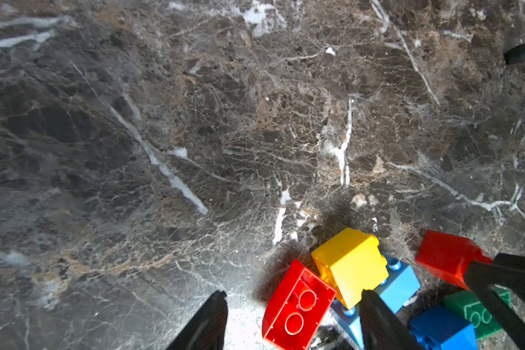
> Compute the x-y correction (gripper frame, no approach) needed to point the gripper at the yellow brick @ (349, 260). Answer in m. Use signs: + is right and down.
[0.040, 0.029]
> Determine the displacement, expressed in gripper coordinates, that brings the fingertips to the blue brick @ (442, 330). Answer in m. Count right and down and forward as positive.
[0.127, 0.105, 0.048]
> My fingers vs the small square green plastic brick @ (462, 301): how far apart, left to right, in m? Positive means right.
0.157
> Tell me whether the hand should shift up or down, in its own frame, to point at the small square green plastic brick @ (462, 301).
down
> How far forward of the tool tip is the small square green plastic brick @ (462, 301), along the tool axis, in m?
0.069
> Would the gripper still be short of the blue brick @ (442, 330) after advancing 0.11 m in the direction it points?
nope
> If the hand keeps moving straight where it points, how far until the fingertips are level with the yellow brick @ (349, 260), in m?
0.048
